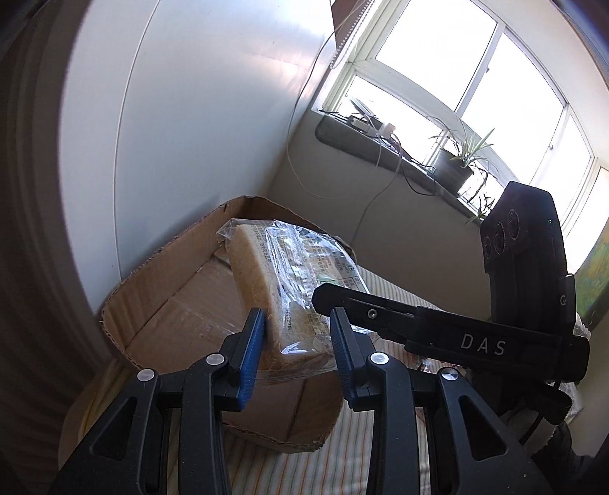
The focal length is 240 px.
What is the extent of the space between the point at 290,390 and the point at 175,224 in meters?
0.188

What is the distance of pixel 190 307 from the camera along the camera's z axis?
0.206 m

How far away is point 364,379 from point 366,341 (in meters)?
0.020

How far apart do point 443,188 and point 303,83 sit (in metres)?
0.517

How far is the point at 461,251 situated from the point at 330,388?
794 mm

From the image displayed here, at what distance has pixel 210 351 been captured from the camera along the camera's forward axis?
0.183 meters

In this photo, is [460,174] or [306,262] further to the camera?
[460,174]

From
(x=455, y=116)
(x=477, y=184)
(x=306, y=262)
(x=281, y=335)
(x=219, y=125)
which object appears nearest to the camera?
(x=281, y=335)

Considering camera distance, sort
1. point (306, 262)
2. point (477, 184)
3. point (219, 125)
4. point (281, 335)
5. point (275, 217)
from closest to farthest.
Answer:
point (281, 335)
point (306, 262)
point (219, 125)
point (275, 217)
point (477, 184)

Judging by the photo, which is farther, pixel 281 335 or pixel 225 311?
pixel 225 311

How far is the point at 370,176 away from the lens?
2.158 ft

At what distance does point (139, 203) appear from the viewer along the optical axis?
0.429 ft

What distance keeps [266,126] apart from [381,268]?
2.041 ft

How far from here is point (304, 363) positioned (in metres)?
0.109

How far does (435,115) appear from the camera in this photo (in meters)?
1.110

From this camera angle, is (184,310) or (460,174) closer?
(184,310)

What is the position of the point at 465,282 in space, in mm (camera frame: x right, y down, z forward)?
(643, 133, 786)

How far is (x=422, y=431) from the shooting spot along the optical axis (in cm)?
19.1

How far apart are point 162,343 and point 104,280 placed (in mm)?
81

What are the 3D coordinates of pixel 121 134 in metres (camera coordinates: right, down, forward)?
(-0.091, -0.058, 0.083)

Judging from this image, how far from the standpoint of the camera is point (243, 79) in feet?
0.585

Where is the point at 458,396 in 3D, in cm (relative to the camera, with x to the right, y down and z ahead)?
(4.9, 4.6, 5.2)

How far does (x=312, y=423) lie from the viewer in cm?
14.0
